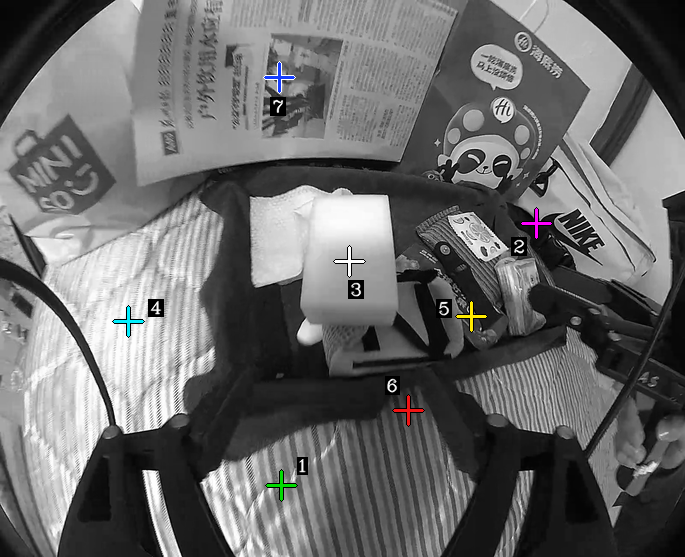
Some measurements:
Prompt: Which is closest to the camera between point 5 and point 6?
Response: point 6

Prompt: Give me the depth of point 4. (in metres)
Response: About 0.166 meters.

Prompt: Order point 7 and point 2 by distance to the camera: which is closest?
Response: Point 7 is in front.

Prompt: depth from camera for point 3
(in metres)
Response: The camera is 0.142 meters from point 3.

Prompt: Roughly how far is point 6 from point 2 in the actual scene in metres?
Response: My estimate is 0.360 meters.

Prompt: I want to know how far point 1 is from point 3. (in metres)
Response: Close to 0.150 meters.

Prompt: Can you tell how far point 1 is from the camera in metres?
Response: About 0.138 meters from the camera.

